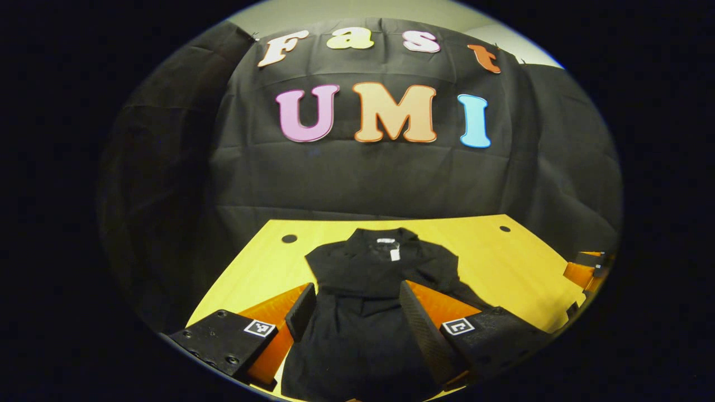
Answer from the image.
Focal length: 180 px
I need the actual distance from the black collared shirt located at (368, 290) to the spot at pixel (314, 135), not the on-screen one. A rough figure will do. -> Approx. 67 cm
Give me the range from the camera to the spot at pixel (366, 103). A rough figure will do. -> Approx. 59 cm
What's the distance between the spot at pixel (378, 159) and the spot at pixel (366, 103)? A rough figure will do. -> Approx. 27 cm
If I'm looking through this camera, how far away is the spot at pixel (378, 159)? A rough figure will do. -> Approx. 69 cm
